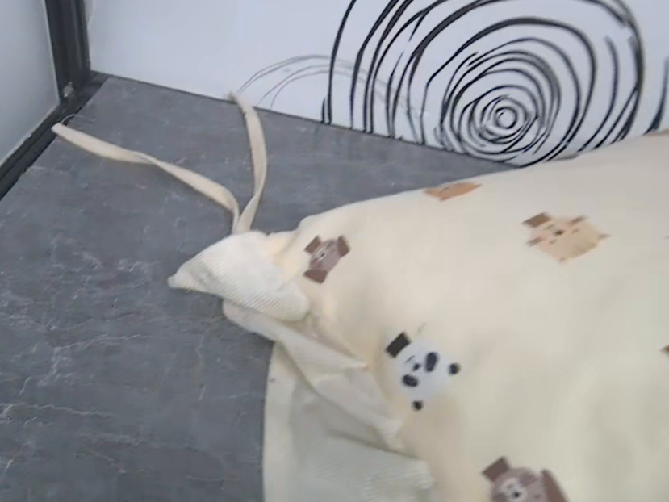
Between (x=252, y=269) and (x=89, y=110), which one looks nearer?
(x=252, y=269)

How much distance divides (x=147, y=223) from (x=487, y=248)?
0.23m

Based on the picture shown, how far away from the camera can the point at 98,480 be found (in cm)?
25.0

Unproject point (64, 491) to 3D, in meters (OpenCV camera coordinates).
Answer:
(-0.132, 0.112, 0.240)

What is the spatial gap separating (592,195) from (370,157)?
0.19m

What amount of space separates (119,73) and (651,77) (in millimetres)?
471

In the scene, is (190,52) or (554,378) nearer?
(554,378)

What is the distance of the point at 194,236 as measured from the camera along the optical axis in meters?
0.39

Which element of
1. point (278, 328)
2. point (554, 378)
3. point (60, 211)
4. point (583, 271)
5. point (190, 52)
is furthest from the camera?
point (190, 52)

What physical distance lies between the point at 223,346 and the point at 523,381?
158mm

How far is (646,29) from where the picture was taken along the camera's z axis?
0.50 metres

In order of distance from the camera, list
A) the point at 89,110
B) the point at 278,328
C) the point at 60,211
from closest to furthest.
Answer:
1. the point at 278,328
2. the point at 60,211
3. the point at 89,110

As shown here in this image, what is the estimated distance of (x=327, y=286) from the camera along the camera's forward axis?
12.91 inches

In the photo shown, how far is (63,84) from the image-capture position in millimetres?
509

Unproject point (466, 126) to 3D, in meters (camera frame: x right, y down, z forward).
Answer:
(0.111, -0.106, 0.552)

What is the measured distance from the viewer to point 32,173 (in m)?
0.39

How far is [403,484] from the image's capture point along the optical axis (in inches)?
11.13

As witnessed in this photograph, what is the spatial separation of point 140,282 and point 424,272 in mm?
177

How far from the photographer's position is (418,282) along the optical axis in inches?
12.00

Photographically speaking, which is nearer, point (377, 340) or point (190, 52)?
point (377, 340)

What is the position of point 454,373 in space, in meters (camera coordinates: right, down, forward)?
(0.051, 0.053, 0.271)

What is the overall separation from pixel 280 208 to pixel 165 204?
0.292 feet

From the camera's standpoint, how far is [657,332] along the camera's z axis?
0.864 feet
